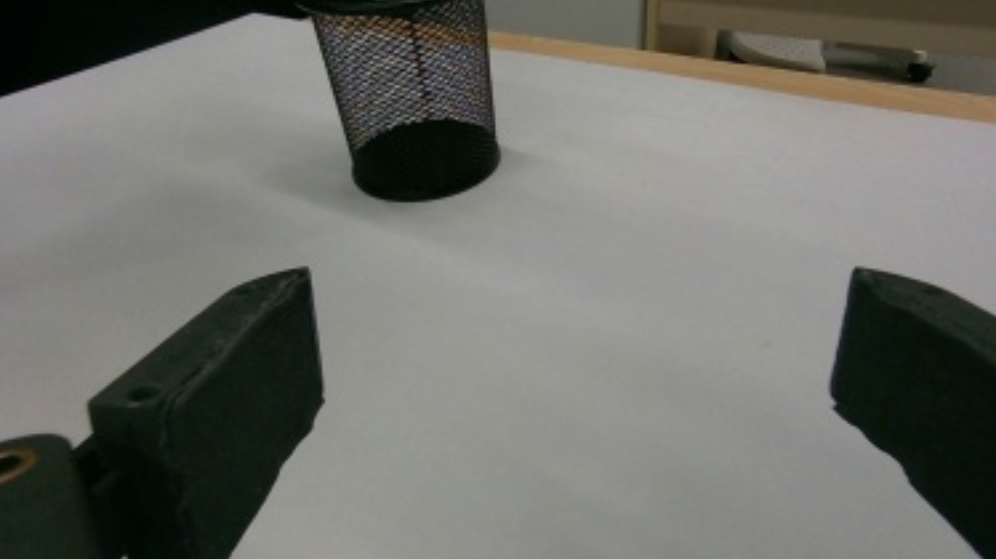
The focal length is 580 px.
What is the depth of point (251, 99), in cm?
42.3
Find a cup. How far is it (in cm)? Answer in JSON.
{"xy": [414, 83], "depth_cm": 26.2}
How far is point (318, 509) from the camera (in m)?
0.166
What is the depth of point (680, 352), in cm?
20.3
